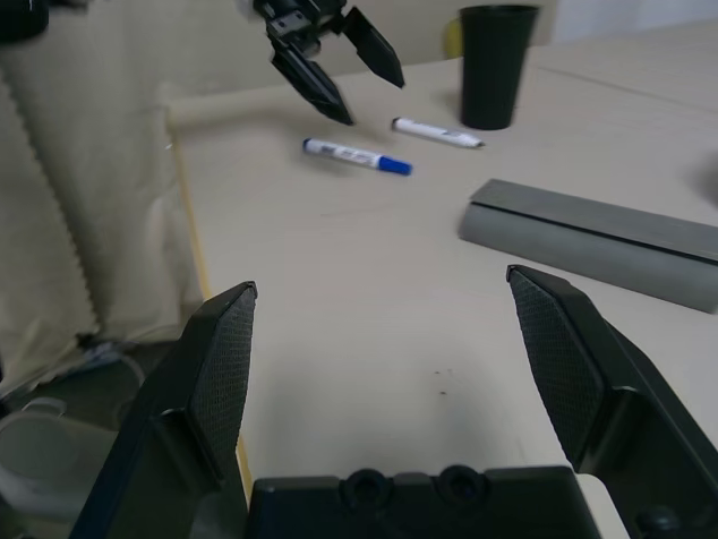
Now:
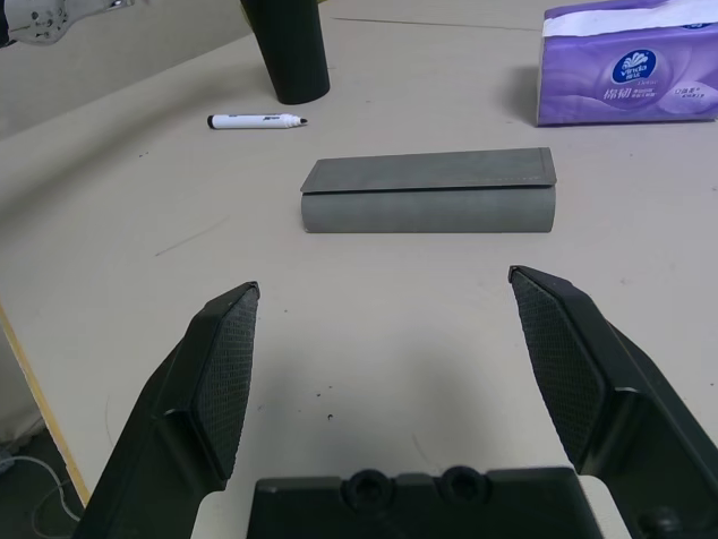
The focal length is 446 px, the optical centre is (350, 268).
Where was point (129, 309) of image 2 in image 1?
[291, 250]
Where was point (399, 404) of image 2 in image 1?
[511, 408]
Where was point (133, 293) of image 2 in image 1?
[297, 238]
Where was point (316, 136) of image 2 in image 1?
[489, 161]
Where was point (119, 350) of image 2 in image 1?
[276, 277]
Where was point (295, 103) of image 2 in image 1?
[475, 127]
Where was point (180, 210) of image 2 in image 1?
[351, 186]
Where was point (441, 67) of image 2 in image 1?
[632, 133]
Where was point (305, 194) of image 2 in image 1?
[472, 203]
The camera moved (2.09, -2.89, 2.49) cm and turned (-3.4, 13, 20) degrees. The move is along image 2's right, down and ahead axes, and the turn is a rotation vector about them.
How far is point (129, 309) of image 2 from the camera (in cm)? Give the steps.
In image 1: (291, 250)
Lens distortion: small
Corrected for the turn = (291, 250) rotated by (3.4, -13, -20) degrees = (177, 263)
Disparity in x = 177 − 129 = 48 px
Pixels from centre = 177 − 350 = -173 px
Depth = (focal length × move right − pixels from centre × move ahead) / disparity = (446 × 2.09 − (-173) × 2.49) / 48 = (932.14 − (-430.77)) / 48 = 1362.91 / 48 = 28.4 cm
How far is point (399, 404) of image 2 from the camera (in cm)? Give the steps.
In image 1: (511, 408)
Lens distortion: small
Corrected for the turn = (511, 408) rotated by (3.4, -13, -20) degrees = (434, 330)
Disparity in y = 330 − 404 = -74 px
Pixels from centre = 330 − 268 = 62 px
Depth = (focal length × move down − pixels from centre × move ahead) / disparity = (446 × (-2.89) − 62 × 2.49) / (-74) = (-1288.94 − 154.38) / (-74) = -1443.32 / (-74) = 19.5 cm
